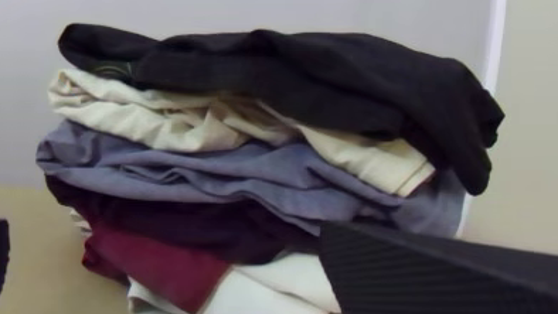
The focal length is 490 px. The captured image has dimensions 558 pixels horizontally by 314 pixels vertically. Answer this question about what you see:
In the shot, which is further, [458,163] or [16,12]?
[16,12]

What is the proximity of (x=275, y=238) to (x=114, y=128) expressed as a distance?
13.8cm

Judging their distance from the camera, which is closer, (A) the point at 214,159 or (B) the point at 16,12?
(A) the point at 214,159

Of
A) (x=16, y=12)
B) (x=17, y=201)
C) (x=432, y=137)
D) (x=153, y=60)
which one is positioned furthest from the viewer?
(x=16, y=12)

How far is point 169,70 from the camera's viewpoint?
30.7cm

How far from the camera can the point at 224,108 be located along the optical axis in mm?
313

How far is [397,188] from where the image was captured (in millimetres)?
274

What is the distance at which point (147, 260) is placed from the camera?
12.95 inches

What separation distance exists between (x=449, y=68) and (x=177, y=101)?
0.186m

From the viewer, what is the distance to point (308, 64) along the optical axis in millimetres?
295

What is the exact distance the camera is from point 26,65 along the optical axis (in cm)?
55.4

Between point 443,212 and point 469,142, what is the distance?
44mm

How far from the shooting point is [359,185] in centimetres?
28.3

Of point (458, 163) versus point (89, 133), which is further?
point (89, 133)

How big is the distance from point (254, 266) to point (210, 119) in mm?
101

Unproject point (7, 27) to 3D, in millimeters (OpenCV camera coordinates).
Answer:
(-341, -163, 533)

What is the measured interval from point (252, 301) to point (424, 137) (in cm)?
14.6

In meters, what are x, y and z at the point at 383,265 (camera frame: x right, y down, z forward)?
(0.019, 0.020, 0.086)

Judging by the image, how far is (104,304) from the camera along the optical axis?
1.102ft

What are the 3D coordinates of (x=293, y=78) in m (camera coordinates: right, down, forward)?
(0.010, -0.048, 0.295)

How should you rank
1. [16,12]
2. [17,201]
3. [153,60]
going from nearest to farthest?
[153,60]
[17,201]
[16,12]

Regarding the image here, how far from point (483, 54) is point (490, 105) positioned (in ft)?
1.497

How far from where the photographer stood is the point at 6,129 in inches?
22.29
